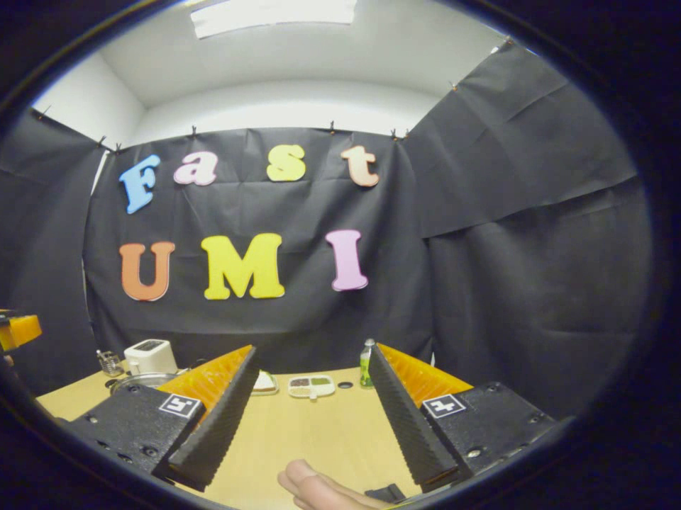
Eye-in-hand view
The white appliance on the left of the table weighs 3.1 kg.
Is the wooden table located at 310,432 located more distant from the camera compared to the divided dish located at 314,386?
No.
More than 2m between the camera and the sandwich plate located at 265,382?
No.
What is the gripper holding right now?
Nothing
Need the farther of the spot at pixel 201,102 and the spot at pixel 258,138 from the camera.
The spot at pixel 201,102.
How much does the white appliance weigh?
3.1 kg
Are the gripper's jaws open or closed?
Open
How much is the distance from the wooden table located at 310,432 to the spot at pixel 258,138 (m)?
1.428m.
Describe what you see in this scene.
A gripper with two dark, ridged jaws with orange backs faces a light wooden table set against black cloth walls. Colourful letters on the back wall spell "Fast UMI". A white appliance, some dishes and a bottle sit toward the back of the table, and part of a hand shows at the bottom.
